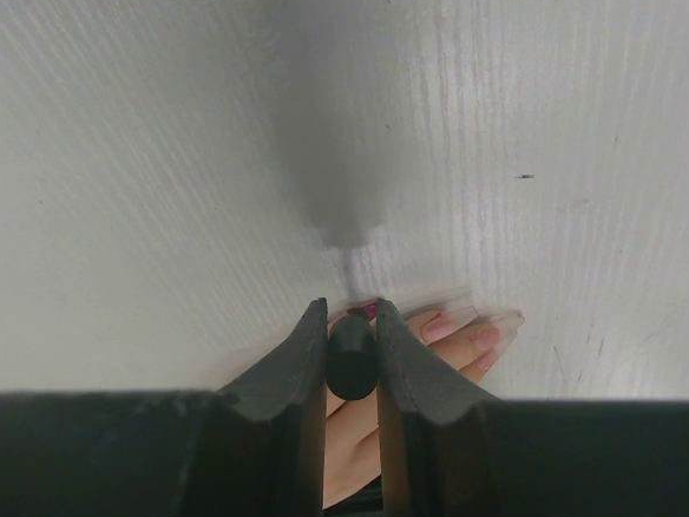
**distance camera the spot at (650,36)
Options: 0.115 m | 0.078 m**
0.115 m

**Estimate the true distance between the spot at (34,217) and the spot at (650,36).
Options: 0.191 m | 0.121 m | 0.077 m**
0.191 m

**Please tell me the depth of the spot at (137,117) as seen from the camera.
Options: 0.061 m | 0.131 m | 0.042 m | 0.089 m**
0.131 m

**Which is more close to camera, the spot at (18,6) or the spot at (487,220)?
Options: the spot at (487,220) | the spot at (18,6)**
the spot at (18,6)

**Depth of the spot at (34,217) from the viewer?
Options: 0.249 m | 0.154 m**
0.154 m

